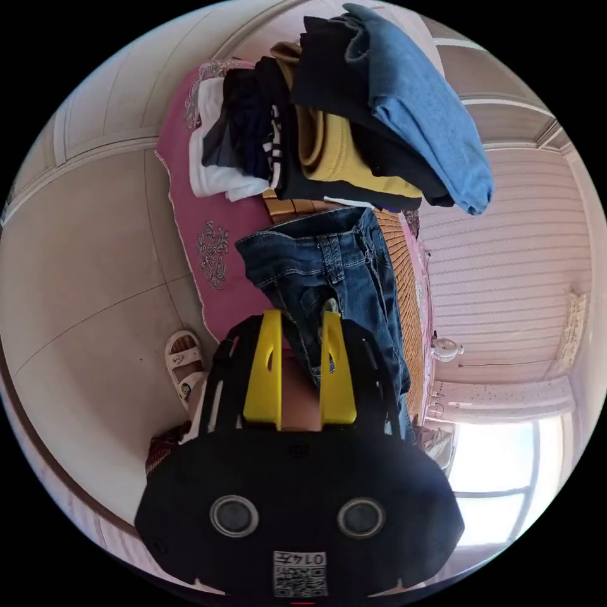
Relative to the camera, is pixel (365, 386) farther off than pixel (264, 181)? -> No
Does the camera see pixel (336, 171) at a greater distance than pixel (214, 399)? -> Yes
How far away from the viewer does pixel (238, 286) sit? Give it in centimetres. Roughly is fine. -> 27 cm
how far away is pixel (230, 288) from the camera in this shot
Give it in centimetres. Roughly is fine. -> 29 cm
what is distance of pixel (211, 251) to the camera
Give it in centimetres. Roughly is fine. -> 29 cm
